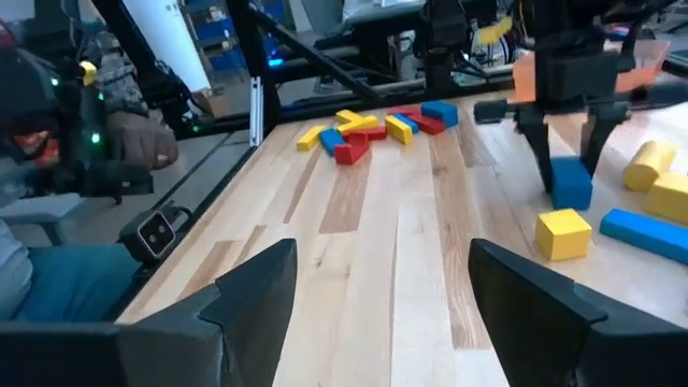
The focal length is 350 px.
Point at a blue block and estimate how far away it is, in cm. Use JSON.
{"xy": [656, 235], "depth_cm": 27.6}
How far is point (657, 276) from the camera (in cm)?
26.2
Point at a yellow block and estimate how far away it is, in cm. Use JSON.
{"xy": [653, 159], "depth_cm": 33.8}
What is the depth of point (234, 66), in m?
5.67
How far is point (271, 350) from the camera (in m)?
0.08
